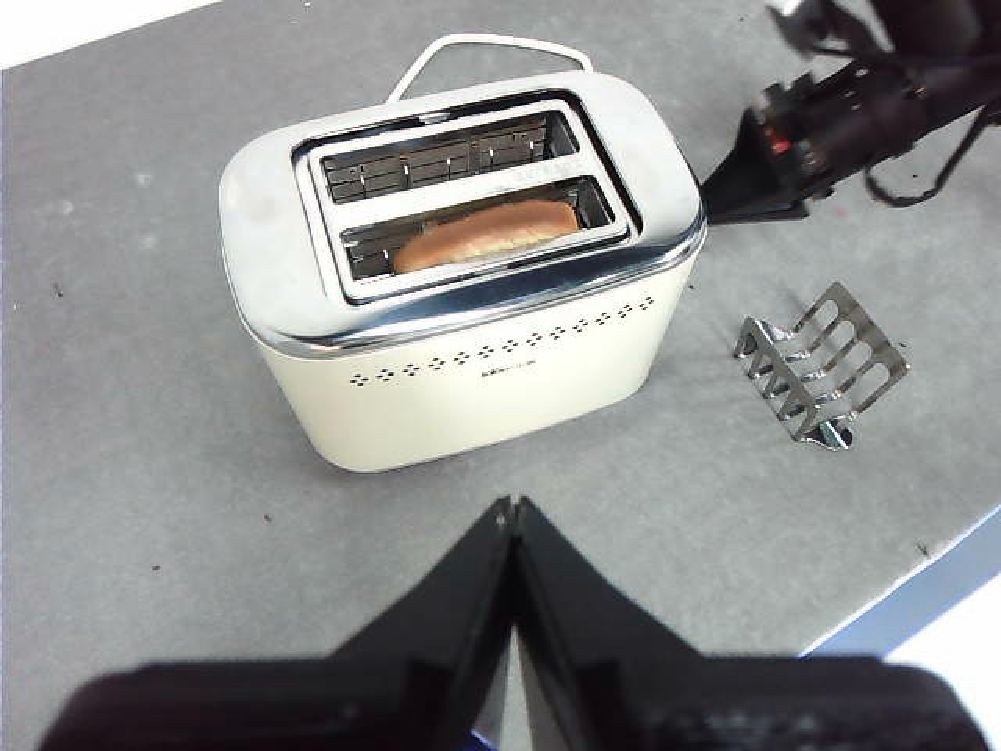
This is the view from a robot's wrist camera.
The toaster seen at (449, 359) appears at a camera distance of 36 centimetres.
The real-world width of the toaster seen at (449, 359) is close to 25 centimetres.
